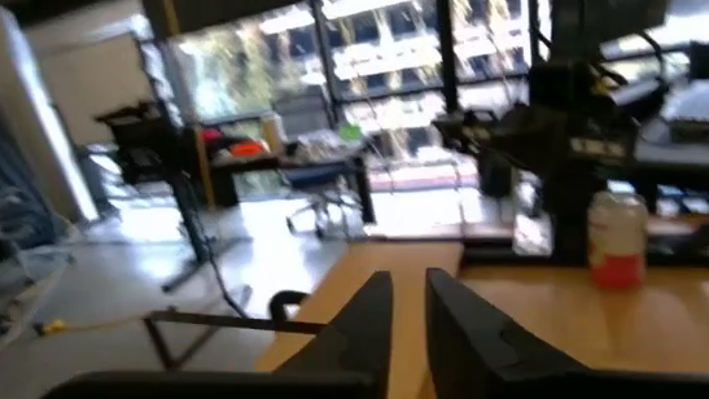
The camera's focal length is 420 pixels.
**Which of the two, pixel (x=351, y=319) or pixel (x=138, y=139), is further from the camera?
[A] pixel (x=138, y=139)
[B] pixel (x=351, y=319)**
A

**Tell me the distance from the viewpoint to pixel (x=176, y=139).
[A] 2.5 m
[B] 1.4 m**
A

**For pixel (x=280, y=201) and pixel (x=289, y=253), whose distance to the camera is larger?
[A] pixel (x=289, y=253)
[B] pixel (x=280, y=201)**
B

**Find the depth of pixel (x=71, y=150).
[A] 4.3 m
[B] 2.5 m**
A

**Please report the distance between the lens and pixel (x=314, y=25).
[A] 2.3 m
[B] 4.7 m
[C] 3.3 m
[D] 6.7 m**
C

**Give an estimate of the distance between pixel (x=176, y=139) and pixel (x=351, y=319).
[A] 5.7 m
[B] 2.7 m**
B

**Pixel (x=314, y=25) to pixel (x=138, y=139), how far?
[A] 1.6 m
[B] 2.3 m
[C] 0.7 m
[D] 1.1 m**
A

